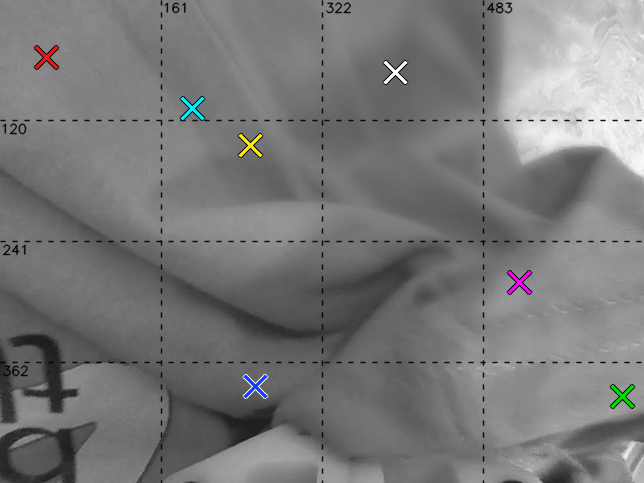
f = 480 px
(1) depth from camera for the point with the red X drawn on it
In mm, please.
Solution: The depth is 77 mm.
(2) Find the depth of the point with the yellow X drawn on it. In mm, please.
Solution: Looks like 101 mm.
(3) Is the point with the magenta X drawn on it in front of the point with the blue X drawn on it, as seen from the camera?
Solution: yes
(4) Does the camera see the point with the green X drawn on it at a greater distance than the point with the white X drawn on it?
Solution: no
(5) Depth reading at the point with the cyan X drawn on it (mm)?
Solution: It's roughly 94 mm from the lens.
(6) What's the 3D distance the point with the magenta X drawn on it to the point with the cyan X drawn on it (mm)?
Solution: That's roughly 68 mm.
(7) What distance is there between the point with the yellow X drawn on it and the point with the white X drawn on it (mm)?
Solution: About 57 mm, straight-line.
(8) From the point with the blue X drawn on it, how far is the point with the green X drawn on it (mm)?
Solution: approx 61 mm
